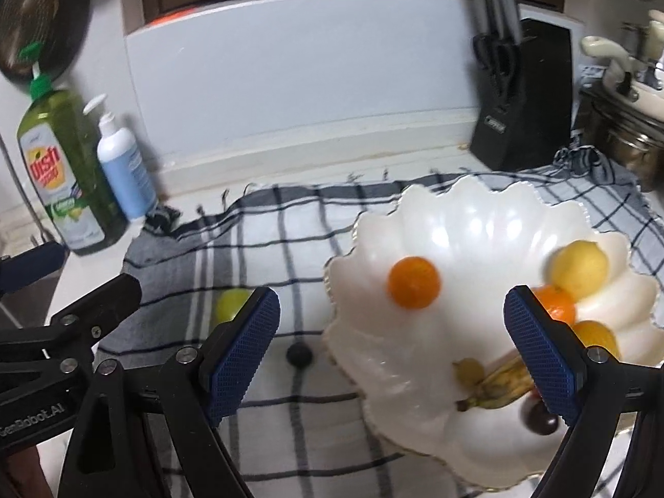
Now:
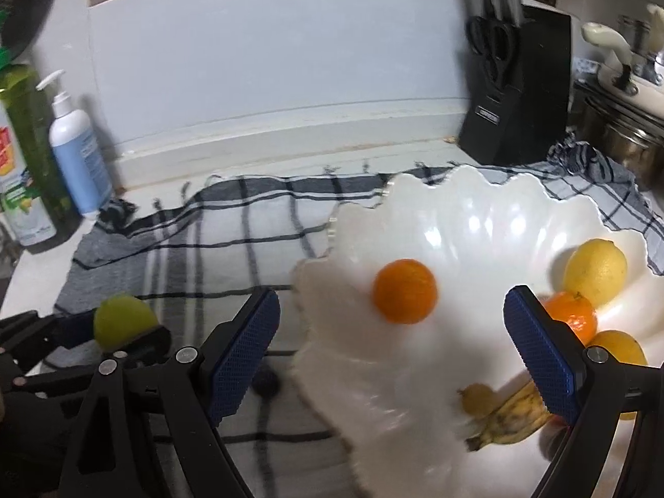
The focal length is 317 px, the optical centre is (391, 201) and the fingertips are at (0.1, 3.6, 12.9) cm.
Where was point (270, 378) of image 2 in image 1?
[304, 351]
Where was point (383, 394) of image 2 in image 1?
[393, 364]
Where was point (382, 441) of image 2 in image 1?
[389, 397]
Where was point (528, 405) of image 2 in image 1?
[508, 376]
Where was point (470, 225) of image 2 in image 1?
[472, 227]
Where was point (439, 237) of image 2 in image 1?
[446, 237]
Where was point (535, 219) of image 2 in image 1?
[530, 222]
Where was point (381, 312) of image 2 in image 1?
[394, 299]
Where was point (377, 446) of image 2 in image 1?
[384, 399]
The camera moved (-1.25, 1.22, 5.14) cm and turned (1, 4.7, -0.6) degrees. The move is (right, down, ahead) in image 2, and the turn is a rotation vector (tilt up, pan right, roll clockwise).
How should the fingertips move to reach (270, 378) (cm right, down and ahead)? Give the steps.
In image 1: (304, 351)
Lens distortion: too large to triangulate
Estimated depth ≈ 17.4 cm
Right of the camera ≈ -7.9 cm
Down from the camera ≈ 11.7 cm
From the fingertips = (right, down, depth) − fingertips = (-7.9, 11.7, 17.4) − (0.1, 3.6, 12.9) = (-8.0, 8.1, 4.5) cm
Would the fingertips close on that exact spot? no
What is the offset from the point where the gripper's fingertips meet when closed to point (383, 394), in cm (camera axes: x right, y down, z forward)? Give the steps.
In image 1: (393, 364)
Lens distortion: too large to triangulate
Estimated depth ≈ 16.4 cm
Right of the camera ≈ -0.4 cm
Down from the camera ≈ 11.6 cm
From the fingertips = (right, down, depth) − fingertips = (-0.4, 11.6, 16.4) − (0.1, 3.6, 12.9) = (-0.5, 8.0, 3.5) cm
Would the fingertips close on that exact spot? no
